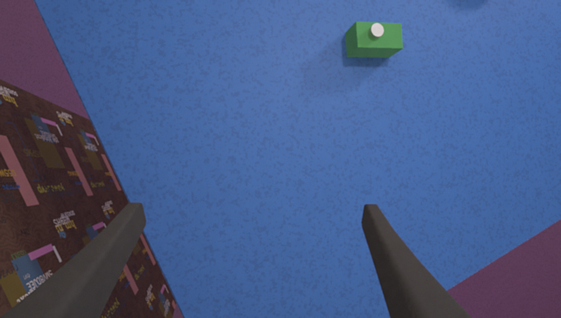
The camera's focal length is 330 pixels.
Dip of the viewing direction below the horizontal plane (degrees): 78
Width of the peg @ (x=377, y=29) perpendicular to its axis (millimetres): 17
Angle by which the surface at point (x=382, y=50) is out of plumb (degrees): 2
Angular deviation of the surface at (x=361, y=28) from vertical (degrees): 90
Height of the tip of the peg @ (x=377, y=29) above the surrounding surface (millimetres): 8
